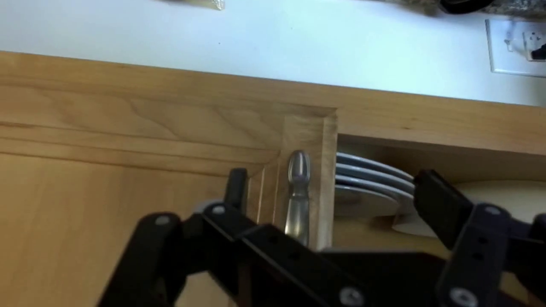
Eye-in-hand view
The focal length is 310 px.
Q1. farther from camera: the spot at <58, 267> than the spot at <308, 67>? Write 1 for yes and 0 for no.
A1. 0

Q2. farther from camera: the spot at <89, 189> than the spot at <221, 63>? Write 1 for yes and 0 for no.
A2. 0

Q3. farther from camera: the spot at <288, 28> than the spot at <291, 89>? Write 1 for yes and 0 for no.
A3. 1

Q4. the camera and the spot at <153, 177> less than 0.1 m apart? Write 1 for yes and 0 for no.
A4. 0

